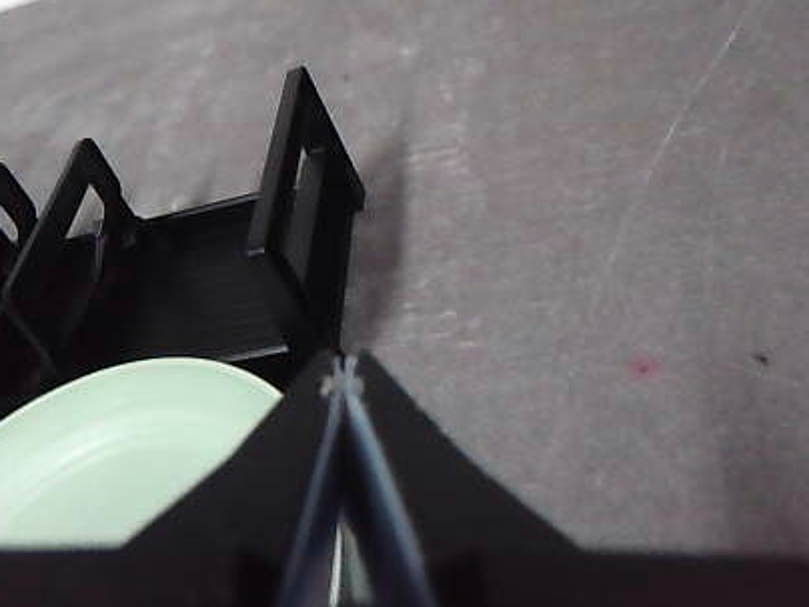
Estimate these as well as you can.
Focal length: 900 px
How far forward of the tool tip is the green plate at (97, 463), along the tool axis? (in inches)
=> 6.5 in
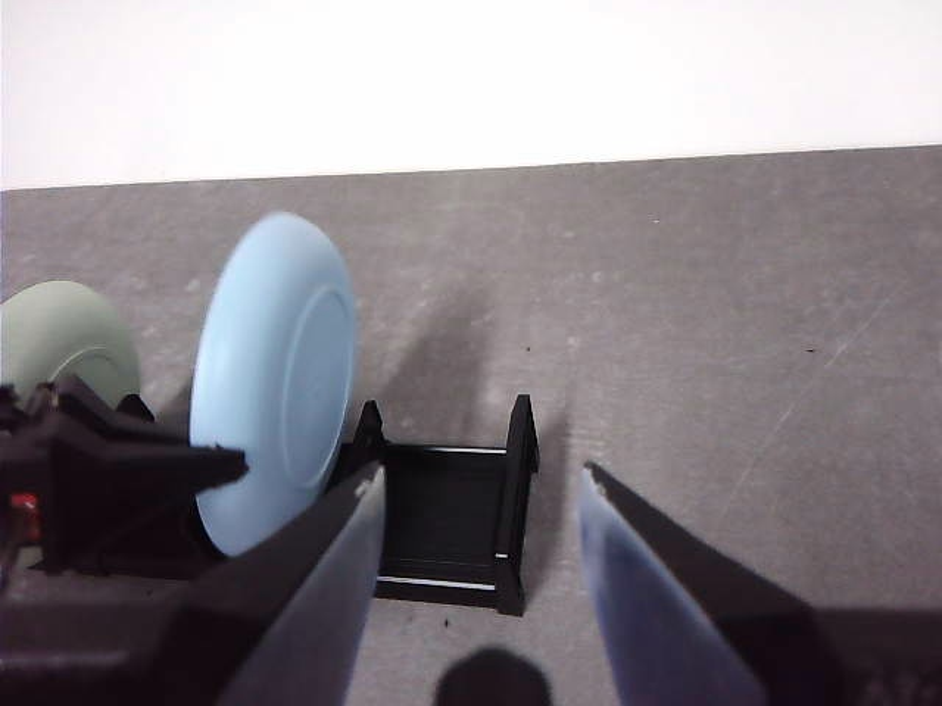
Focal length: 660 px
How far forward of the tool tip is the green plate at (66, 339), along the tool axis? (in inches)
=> 10.8 in
